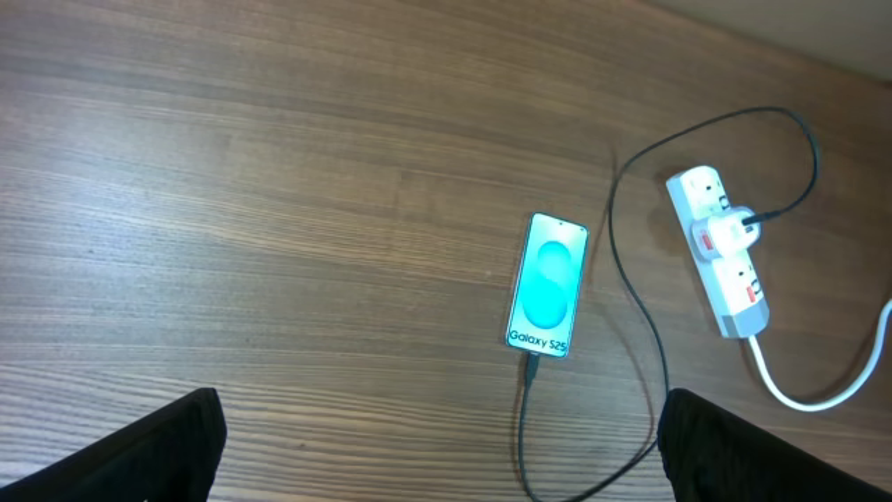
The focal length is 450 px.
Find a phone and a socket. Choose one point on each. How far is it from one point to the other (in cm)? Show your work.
Phone: at (552, 260), depth ≈ 48.7 cm
Socket: at (729, 278), depth ≈ 52.5 cm
Offset across the image ≈ 21.8 cm
Depth offset = 52.5 - 48.7 = 3.8 cm
Straight-line distance = √(offset across the image² + depth offset²) = √(21.8² + 3.8²) = 22.1 cm
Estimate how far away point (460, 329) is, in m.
0.46
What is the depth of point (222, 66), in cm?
42.7
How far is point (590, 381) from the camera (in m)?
0.49
